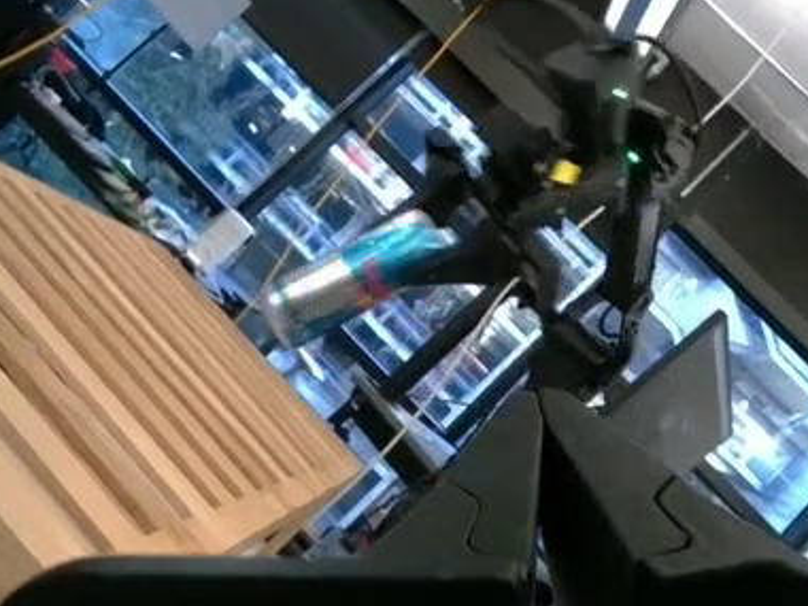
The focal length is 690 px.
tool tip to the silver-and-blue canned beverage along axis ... 14.9 inches.
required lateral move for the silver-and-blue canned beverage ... Left.
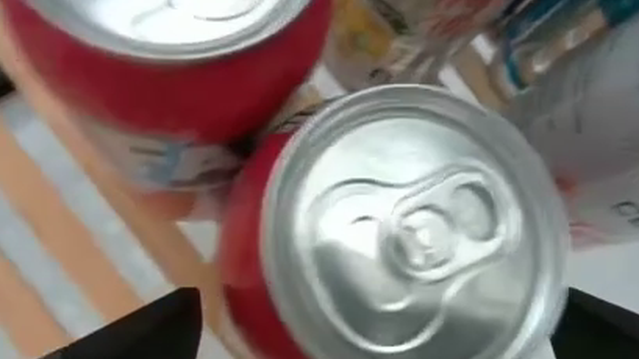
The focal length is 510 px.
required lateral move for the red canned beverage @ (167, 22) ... Left.
